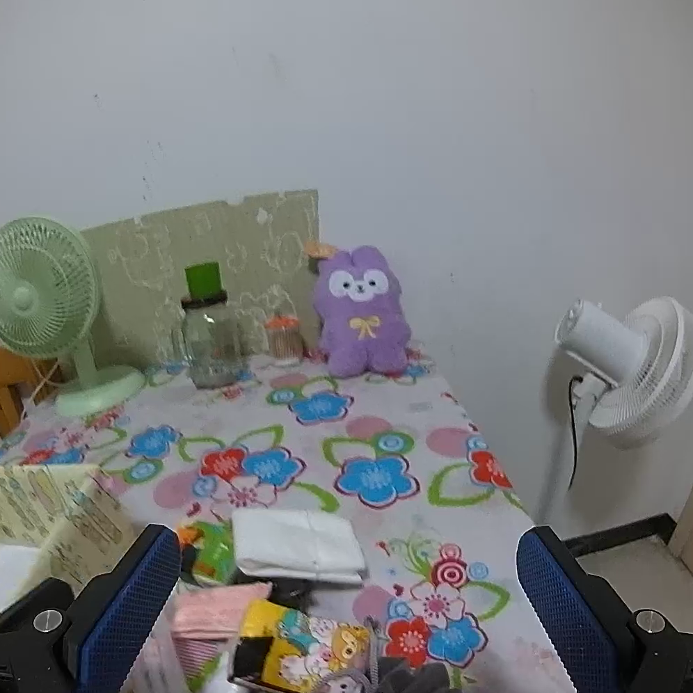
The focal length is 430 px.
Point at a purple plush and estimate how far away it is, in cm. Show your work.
Location: (357, 292)
Opposite edges: (320, 317), (400, 306)
Apparent size = √((400 - 320)² + (317 - 306)²) = 81 px
Real size ≈ 12.2 cm
Distance from the camera = focal length × real size / apparent size = 430 × 12.2 / 81 = 64.8 cm
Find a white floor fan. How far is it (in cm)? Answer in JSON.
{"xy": [643, 362], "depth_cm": 58.5}
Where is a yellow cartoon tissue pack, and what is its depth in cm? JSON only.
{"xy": [283, 650], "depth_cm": 19.9}
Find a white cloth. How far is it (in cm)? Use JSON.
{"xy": [275, 543], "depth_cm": 26.8}
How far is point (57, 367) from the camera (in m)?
0.726
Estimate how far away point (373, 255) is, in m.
0.667
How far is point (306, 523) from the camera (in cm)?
29.9
